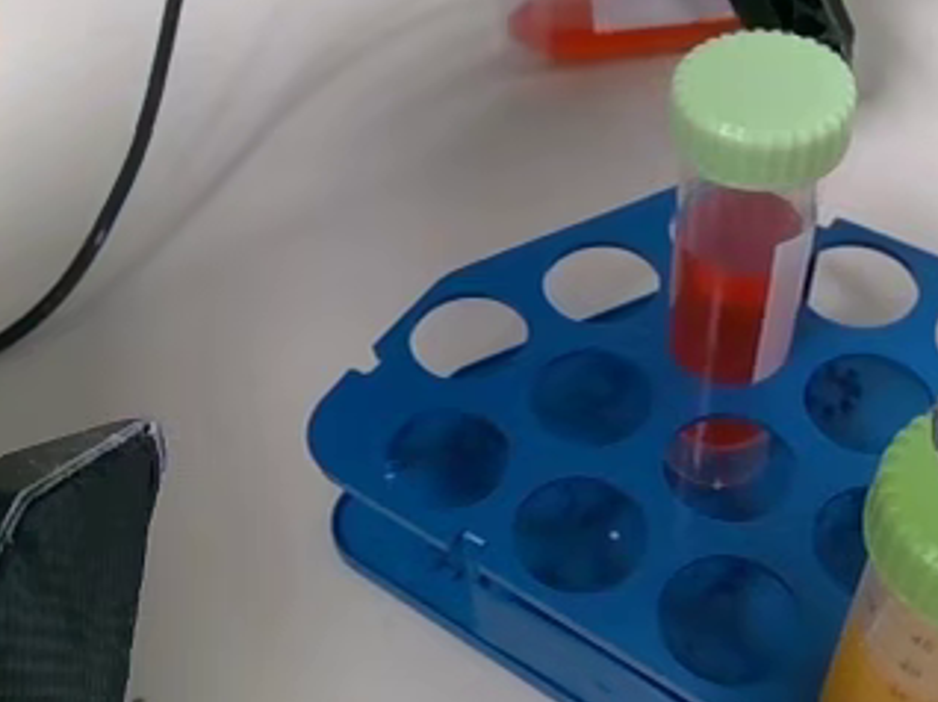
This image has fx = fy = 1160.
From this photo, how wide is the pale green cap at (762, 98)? It measures about 3.3 centimeters.
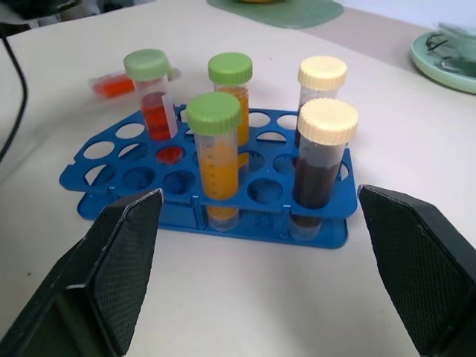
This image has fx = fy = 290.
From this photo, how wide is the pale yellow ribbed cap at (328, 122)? It measures about 3.4 centimeters.
